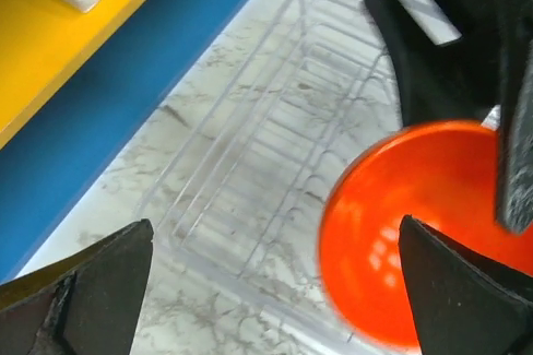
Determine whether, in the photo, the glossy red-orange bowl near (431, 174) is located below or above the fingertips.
above
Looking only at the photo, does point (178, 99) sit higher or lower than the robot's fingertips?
higher
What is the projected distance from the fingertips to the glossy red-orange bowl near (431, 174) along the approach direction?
5.9 centimetres
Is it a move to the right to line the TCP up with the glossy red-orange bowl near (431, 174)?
yes
